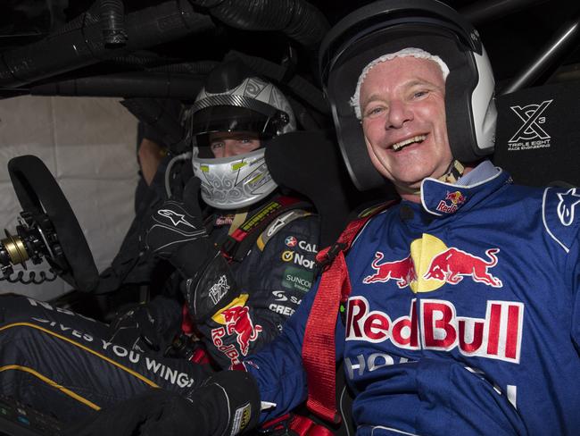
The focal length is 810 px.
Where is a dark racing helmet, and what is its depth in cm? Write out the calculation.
Location: (236, 114)
Edge pixels: (228, 207), (243, 66)
Span in the image = √((243 - 228)² + (207 - 66)²) = 142 px
Actual span ≈ 31.9 cm
Depth = focal length × actual span / span in the image = 810 × 31.9 / 142 = 182.0 cm
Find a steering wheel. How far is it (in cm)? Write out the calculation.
Location: (54, 222)
Edge pixels: (19, 157), (90, 291)
Span in the image = √((90 - 19)² + (291 - 157)²) = 152 px
Actual span ≈ 27.3 cm
Depth = focal length × actual span / span in the image = 810 × 27.3 / 152 = 145.5 cm
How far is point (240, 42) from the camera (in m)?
2.003
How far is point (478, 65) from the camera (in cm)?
135.5
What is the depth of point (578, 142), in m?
1.370
